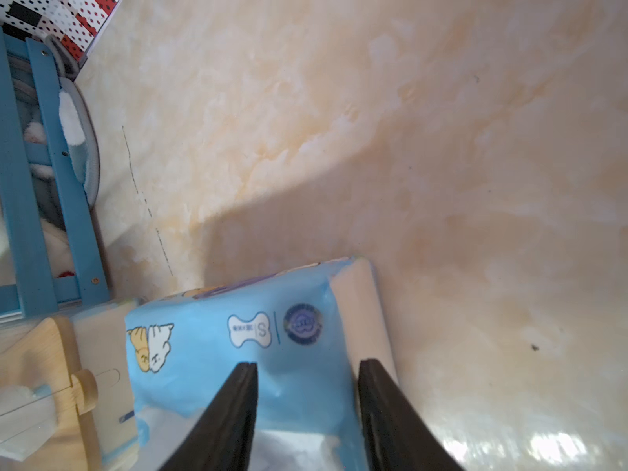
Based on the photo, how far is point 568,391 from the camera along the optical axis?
0.365 feet

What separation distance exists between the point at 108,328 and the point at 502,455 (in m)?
0.254

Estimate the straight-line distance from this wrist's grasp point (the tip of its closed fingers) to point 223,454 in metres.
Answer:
0.037

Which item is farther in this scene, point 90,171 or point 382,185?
point 90,171

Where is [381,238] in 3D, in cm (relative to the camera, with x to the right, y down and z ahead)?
(3.6, 0.2, 14.2)

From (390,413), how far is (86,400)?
19.7 centimetres

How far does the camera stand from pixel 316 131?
0.513 feet

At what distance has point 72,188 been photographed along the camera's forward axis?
0.259m

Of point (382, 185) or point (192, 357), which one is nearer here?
point (192, 357)

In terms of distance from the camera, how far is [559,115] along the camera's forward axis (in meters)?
0.109

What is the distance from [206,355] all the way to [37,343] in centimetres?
18.6

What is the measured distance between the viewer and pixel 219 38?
0.618 ft

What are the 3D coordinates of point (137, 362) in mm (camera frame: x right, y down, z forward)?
(-90, 60, 131)

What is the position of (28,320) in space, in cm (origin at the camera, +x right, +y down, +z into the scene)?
(-23.2, 6.5, 20.6)

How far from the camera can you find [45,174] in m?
0.248

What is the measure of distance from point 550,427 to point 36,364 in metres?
0.323

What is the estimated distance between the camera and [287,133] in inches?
6.50

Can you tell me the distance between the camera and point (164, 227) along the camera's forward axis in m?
0.223

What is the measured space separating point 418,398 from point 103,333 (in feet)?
0.716

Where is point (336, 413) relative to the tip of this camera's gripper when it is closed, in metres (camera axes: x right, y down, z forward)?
(0.011, 0.009, -0.002)

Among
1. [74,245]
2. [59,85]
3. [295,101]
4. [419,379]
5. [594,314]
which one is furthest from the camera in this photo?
[59,85]

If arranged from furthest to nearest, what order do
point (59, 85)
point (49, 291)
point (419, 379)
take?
1. point (59, 85)
2. point (49, 291)
3. point (419, 379)

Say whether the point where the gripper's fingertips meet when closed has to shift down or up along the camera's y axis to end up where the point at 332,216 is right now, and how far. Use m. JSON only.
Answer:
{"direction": "up", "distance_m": 0.059}

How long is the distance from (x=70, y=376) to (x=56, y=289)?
0.095 meters

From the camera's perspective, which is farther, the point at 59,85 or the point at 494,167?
the point at 59,85

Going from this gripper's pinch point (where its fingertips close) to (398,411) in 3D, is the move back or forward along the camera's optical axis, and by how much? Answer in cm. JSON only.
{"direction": "back", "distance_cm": 2.3}

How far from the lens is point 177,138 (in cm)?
21.2
